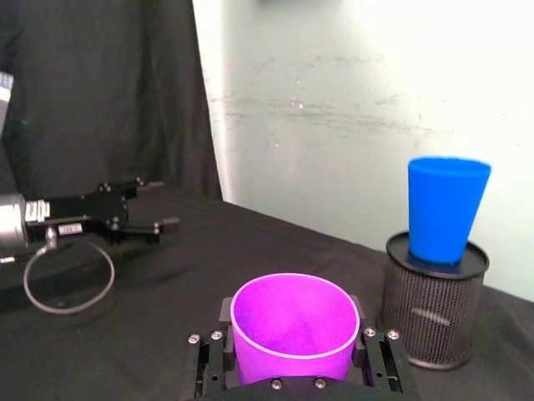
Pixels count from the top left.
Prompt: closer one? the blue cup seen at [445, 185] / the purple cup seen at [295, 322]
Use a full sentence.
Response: Measured from the camera, the closer of the blue cup seen at [445, 185] and the purple cup seen at [295, 322] is the purple cup.

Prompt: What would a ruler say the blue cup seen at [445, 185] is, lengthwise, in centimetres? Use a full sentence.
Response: Measured along its longest side, the blue cup seen at [445, 185] is about 9.6 cm.

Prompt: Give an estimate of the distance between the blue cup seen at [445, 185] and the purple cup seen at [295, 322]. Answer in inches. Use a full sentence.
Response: Taking depth into account, the blue cup seen at [445, 185] and the purple cup seen at [295, 322] are 6.6 in apart.

